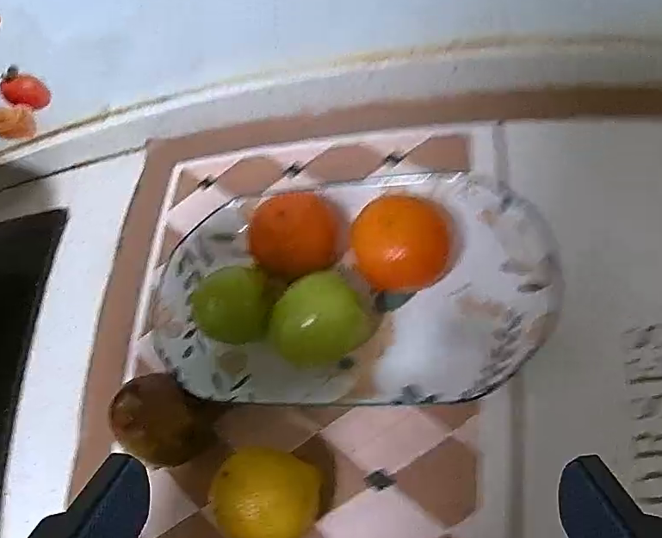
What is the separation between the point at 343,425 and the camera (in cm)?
32.8

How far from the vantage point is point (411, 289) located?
0.33m

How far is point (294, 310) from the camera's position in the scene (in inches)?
12.11

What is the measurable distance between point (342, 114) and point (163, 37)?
168 millimetres

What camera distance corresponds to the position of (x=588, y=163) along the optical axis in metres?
0.36

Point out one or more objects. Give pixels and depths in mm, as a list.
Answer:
- brownish fruit [158,420]: 311 mm
- large lemon [266,499]: 265 mm
- checkered mat [408,528]: 287 mm
- oval floral plate [477,330]: 321 mm

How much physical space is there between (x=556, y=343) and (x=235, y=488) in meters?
0.21

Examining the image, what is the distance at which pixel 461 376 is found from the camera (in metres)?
0.30

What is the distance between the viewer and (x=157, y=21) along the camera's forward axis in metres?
0.38

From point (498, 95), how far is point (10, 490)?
0.54 meters

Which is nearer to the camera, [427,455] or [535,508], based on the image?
[535,508]

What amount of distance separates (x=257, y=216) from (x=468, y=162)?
163 millimetres

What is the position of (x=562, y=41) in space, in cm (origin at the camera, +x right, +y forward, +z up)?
(17.9, 36.4, 18.2)

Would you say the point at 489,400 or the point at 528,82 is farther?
the point at 528,82

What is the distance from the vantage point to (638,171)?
344 millimetres

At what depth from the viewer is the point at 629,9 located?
0.32 m

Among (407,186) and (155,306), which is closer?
(407,186)

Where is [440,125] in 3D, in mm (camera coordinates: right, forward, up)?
(87, 413, 117)
